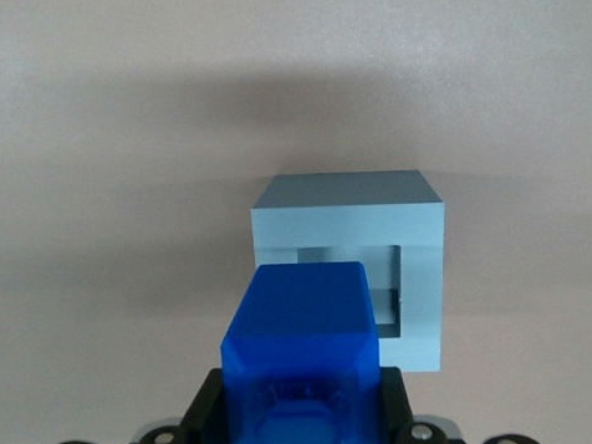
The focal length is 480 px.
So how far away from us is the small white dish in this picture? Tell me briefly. I don't see a small white dish.
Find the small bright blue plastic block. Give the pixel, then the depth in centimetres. (x=300, y=371), 14.2 cm
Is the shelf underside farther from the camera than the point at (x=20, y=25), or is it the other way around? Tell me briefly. I can't see the shelf underside here.
